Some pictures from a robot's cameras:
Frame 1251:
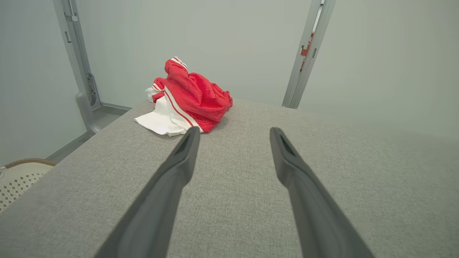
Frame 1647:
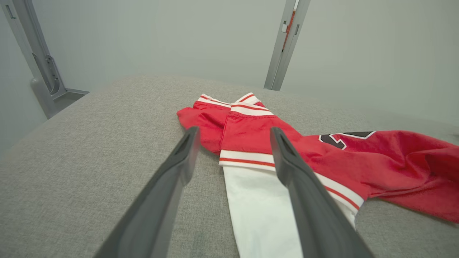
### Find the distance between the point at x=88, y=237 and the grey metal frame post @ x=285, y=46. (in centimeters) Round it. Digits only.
73

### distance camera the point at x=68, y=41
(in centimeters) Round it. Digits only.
71

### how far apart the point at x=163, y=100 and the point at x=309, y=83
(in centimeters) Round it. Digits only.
63

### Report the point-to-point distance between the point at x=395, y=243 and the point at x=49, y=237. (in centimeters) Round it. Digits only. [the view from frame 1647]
33

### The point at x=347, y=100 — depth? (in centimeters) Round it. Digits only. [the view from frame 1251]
74

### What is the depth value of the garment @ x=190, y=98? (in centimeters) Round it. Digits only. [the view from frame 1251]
33

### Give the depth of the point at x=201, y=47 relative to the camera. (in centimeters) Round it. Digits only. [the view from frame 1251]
74

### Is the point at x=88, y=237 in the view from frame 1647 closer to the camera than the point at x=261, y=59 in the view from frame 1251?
Yes

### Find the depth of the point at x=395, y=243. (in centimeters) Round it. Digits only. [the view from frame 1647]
17

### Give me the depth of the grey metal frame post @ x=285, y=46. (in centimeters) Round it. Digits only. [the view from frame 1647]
66

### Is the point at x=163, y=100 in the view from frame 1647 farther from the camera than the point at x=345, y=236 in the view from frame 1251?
Yes

